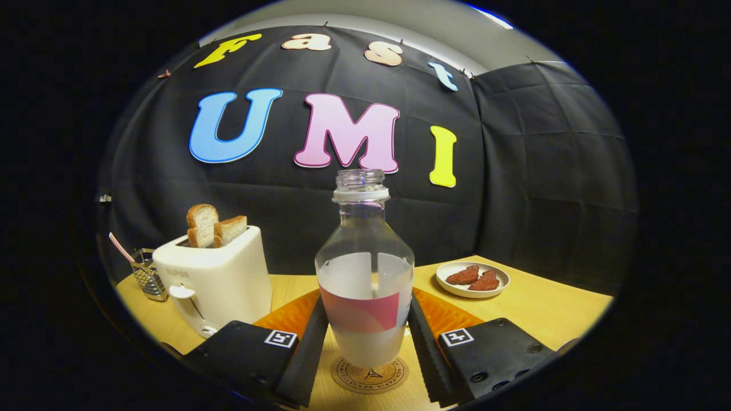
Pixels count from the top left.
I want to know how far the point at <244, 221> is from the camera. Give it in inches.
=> Around 10.1 inches.
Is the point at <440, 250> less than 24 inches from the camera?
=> no
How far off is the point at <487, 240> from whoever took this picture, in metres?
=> It's 0.850 metres away.
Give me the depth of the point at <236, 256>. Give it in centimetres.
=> Somewhere near 16.4 centimetres.
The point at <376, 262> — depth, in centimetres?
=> Depth: 9.5 centimetres.
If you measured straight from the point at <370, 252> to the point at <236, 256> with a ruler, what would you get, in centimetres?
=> They're about 16.7 centimetres apart.
